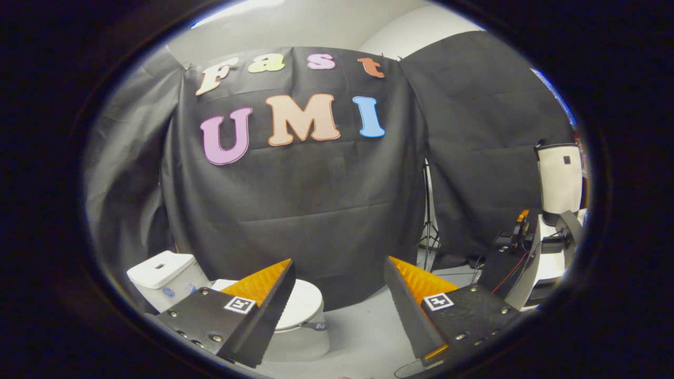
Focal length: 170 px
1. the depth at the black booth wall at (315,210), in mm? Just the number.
820
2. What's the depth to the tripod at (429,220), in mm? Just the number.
1008
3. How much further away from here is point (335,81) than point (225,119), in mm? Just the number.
143
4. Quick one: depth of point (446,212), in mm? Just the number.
928
